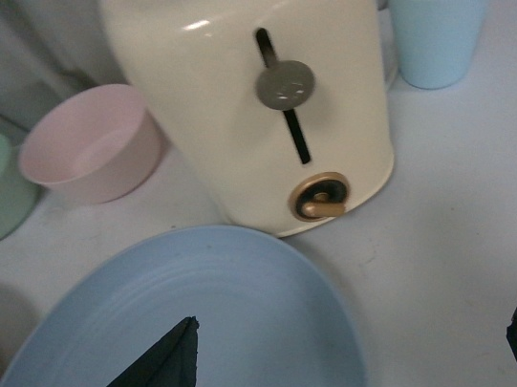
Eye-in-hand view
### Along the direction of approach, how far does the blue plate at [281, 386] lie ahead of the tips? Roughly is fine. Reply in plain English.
Still 3 inches.

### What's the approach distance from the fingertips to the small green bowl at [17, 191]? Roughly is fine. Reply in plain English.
Around 9 inches to go.

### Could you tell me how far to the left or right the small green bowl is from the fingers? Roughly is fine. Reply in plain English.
11 inches left or so.

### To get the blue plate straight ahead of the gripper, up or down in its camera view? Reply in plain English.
Down, in the camera frame.

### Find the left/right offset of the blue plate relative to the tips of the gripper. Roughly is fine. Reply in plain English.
Roughly 1 inch left.

